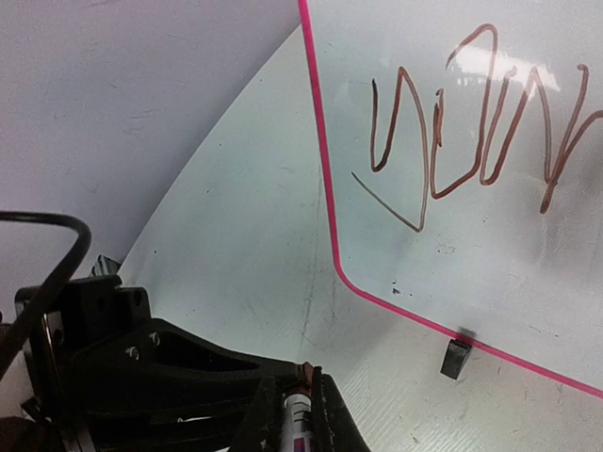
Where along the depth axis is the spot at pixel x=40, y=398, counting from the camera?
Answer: 3.3 inches.
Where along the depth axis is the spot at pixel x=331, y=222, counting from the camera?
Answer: 8.8 inches.
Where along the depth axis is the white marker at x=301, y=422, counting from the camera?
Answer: 2.9 inches.
